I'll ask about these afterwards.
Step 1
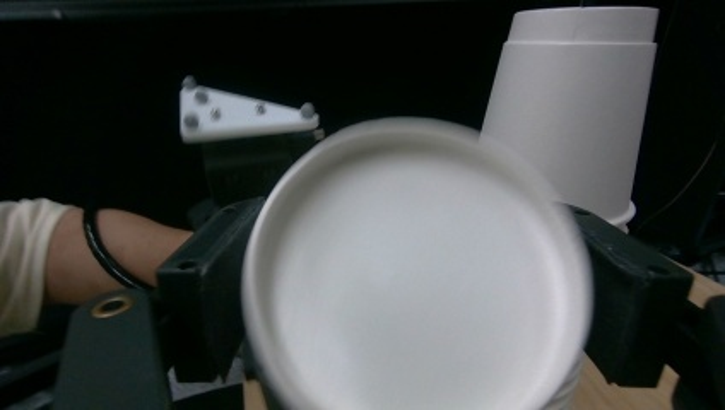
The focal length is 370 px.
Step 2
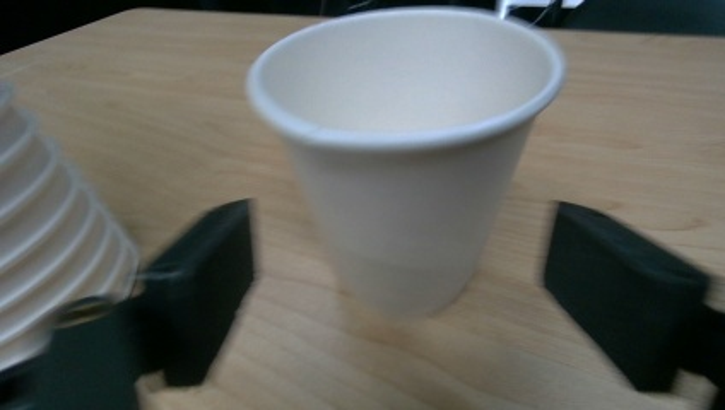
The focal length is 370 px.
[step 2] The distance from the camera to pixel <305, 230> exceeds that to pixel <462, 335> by five centimetres.
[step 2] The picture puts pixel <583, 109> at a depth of twenty-five centimetres.
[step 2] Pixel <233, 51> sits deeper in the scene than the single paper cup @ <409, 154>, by thirty-one centimetres.
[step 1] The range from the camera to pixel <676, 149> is one hundred twenty-nine centimetres.
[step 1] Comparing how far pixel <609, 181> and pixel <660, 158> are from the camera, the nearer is pixel <609, 181>.
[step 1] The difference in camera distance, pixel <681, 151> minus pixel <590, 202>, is one hundred ten centimetres.
